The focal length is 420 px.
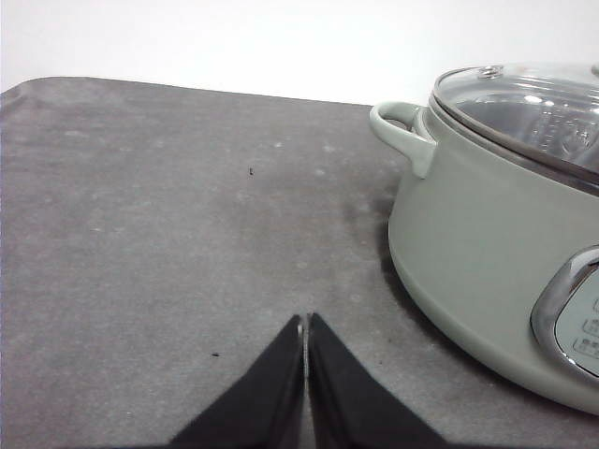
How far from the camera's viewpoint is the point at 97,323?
270 mm

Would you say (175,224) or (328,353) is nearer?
(328,353)

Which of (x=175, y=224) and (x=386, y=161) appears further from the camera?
(x=386, y=161)

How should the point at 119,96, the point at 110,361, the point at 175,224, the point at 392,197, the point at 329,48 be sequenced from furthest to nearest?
1. the point at 329,48
2. the point at 119,96
3. the point at 392,197
4. the point at 175,224
5. the point at 110,361

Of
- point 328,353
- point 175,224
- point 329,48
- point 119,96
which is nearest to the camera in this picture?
point 328,353

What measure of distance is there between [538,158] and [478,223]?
0.146ft

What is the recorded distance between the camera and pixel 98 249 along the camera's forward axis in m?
0.331

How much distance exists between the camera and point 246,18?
0.654 metres

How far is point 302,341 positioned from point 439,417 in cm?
16.8

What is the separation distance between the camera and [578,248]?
7.53 inches

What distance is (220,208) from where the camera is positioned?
15.80 inches

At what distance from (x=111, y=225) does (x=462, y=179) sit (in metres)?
0.282

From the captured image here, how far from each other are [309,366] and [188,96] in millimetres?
637

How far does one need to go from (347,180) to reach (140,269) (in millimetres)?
249

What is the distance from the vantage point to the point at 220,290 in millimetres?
306

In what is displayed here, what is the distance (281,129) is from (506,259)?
0.432m

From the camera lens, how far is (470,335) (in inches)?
9.76

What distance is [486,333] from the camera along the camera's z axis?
0.782 ft

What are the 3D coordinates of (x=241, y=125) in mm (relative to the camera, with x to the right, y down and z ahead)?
(-98, -136, 590)

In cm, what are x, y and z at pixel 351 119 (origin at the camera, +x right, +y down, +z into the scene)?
(6.2, -16.5, 66.8)

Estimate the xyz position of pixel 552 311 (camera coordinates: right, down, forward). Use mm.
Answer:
(114, 42, 203)

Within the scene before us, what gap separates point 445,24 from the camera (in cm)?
66.6

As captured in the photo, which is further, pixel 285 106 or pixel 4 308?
pixel 285 106
